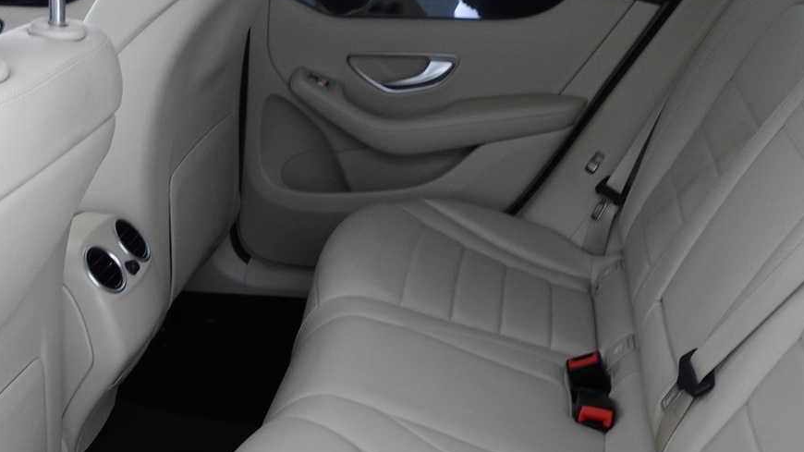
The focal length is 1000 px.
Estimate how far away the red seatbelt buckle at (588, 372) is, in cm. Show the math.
Opposite edges: (566, 375), (609, 375)
Physical span ~ 6.3 cm
Apparent span = 609 - 566 = 43 px
Distance = focal length * physical span / apparent span = 1000 * 6.3 / 43 = 146.5 cm
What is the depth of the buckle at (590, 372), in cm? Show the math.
Opposite edges: (566, 373), (609, 374)
Physical span ~ 6.3 cm
Apparent span = sqrt((609 - 566)**2 + (374 - 373)**2) = 43 px
Distance = focal length * physical span / apparent span = 1000 * 6.3 / 43 = 146.5 cm
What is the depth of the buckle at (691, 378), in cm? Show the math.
Opposite edges: (695, 349), (695, 399)
Physical span ~ 6.0 cm
Apparent span = 399 - 349 = 50 px
Distance = focal length * physical span / apparent span = 1000 * 6.0 / 50 = 120.0 cm
